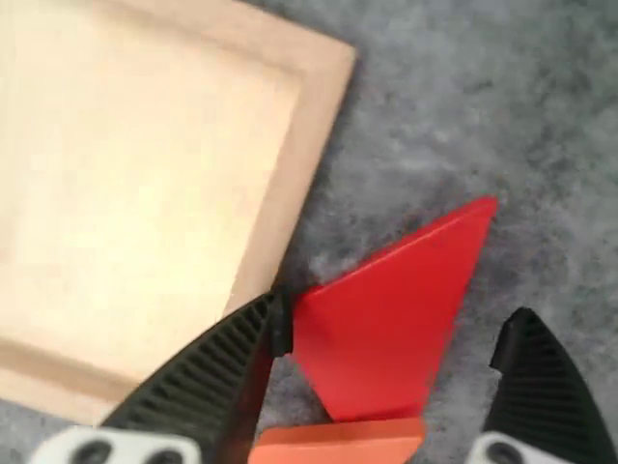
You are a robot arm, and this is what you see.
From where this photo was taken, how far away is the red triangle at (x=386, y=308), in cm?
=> 12.0
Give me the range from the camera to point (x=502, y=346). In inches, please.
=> 4.2
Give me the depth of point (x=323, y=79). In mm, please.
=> 105
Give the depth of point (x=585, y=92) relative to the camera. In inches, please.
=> 4.5
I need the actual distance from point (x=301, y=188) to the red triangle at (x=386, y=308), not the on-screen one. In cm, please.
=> 4.1
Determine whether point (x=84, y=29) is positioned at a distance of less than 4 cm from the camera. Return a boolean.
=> False
